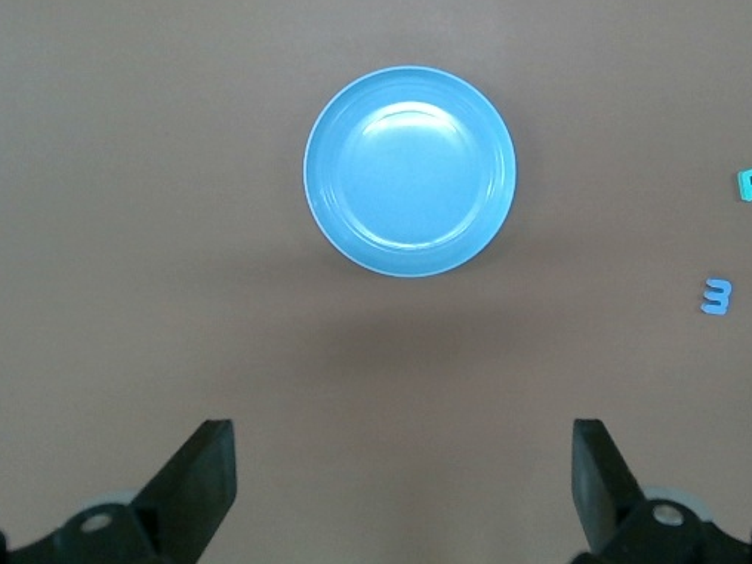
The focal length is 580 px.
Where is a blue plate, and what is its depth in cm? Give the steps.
Pixel: (409, 153)
Edge pixels: (304, 171), (515, 171)
Apparent size = 515 − 304 = 211 px
Actual size ≈ 19.7 cm
Distance from the camera = focal length × actual size / apparent size = 580 × 19.7 / 211 = 54.2 cm
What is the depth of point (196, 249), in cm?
55.7
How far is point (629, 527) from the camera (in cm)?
10.3
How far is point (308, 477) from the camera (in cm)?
59.9
